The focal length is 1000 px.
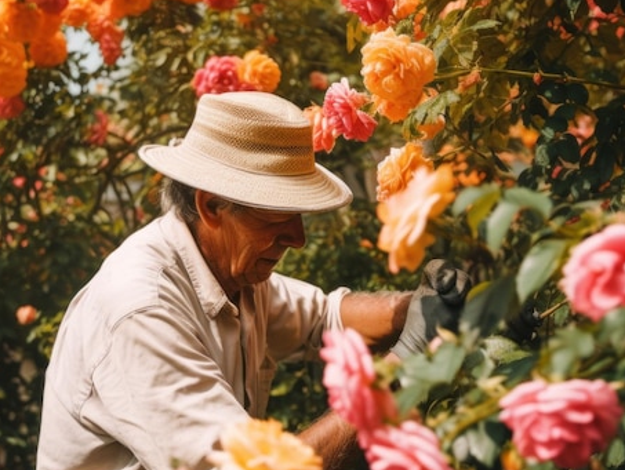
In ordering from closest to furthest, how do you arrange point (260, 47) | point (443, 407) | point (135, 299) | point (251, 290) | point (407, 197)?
1. point (407, 197)
2. point (443, 407)
3. point (135, 299)
4. point (251, 290)
5. point (260, 47)

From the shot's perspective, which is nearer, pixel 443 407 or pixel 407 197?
pixel 407 197

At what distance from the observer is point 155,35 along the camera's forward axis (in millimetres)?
3616

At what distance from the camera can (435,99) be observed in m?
1.81

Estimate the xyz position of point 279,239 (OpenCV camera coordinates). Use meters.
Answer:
(-0.06, 0.01, 1.96)

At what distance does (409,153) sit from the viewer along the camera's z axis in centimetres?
182

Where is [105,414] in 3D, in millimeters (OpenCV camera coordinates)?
(-368, 319, 1777)

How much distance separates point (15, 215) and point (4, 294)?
314 millimetres

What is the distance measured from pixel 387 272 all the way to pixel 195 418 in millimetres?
1869

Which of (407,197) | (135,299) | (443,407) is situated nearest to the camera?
(407,197)

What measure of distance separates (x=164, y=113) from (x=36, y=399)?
4.05 ft

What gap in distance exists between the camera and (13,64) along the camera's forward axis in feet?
11.3

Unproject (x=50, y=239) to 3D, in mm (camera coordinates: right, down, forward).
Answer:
(-1024, 16, 3882)

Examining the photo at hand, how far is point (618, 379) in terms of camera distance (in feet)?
3.03

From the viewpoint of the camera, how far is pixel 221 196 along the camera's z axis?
187cm

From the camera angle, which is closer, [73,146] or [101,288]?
[101,288]

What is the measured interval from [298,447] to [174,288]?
888 mm

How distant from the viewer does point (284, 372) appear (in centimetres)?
336

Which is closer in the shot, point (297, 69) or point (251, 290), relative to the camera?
point (251, 290)

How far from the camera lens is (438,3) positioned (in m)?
2.05

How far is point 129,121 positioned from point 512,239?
1738 millimetres

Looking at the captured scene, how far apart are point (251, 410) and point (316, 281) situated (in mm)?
1215

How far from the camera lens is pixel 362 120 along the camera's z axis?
2010mm
